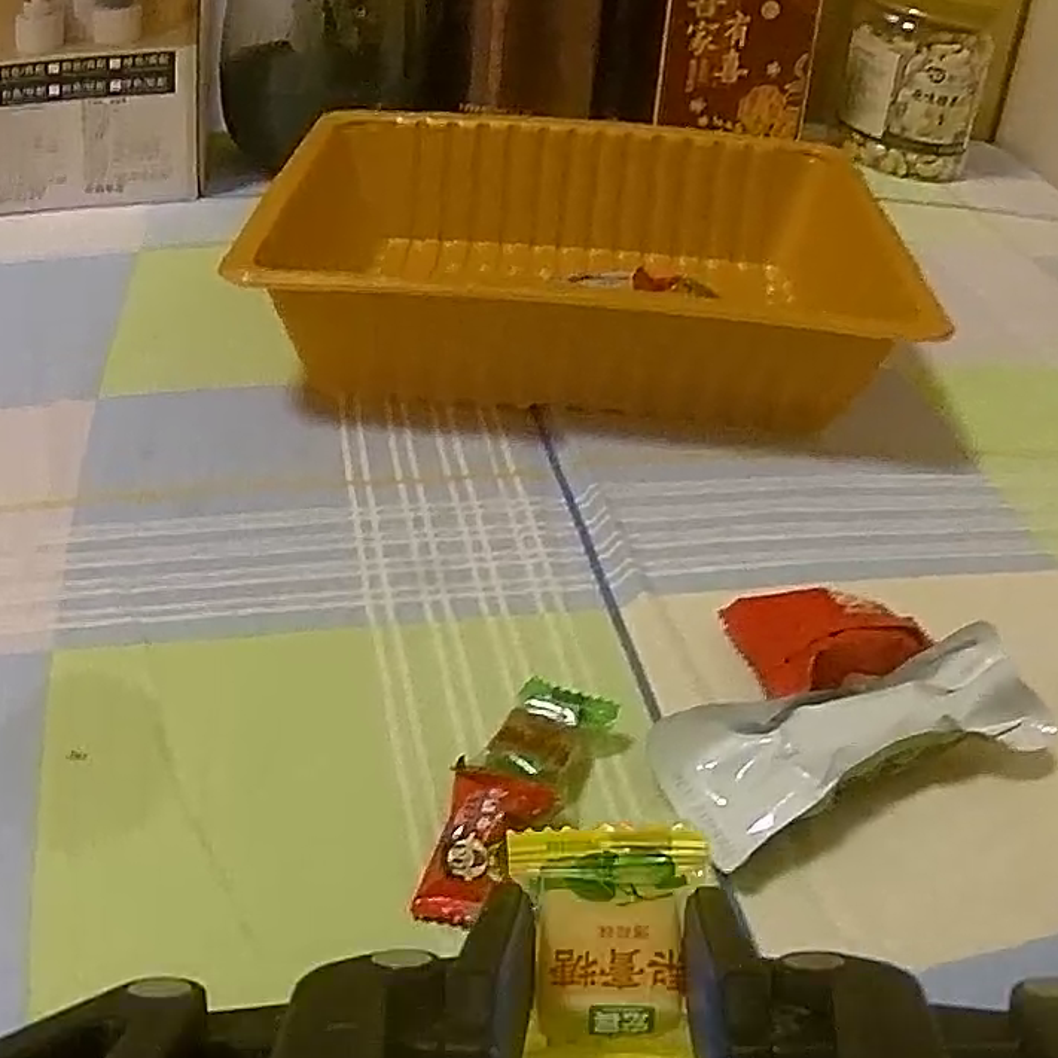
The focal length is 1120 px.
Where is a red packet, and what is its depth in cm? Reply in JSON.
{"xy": [816, 634], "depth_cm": 32.5}
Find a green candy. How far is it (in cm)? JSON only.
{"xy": [549, 729], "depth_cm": 30.0}
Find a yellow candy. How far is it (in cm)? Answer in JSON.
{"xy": [612, 966], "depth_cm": 14.7}
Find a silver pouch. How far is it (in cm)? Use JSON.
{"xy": [835, 758], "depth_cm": 29.0}
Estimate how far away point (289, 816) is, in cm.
28.2
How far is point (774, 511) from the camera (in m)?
0.41
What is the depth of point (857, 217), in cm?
48.1
